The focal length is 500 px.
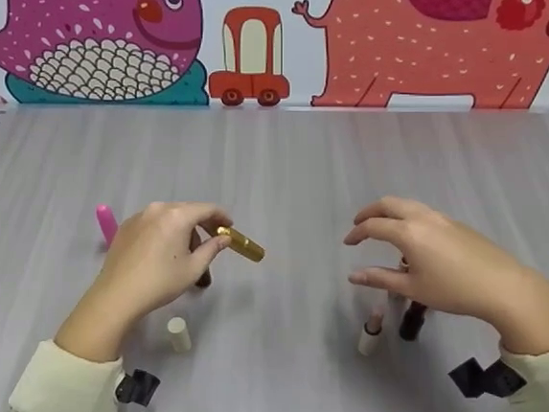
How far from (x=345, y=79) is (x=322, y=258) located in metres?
0.348

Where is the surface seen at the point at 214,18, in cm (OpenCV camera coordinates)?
(-9.3, -28.4, 76.7)

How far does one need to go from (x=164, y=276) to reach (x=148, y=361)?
0.163m

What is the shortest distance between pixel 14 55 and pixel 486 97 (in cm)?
78.6

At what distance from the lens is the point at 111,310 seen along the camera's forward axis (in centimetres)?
39.7

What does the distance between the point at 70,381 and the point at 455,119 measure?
2.235ft

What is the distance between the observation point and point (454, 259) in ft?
1.289

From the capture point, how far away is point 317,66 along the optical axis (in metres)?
0.817

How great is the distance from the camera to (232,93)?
860 millimetres

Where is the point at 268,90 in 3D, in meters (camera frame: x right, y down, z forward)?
(-0.012, -0.194, 0.851)

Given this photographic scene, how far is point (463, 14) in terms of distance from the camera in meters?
0.750

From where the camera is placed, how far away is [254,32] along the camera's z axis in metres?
0.781

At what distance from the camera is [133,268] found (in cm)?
41.2

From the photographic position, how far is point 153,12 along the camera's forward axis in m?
0.758

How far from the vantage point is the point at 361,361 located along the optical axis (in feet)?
1.752

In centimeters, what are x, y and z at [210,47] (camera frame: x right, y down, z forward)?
(-10.4, -25.2, 80.2)
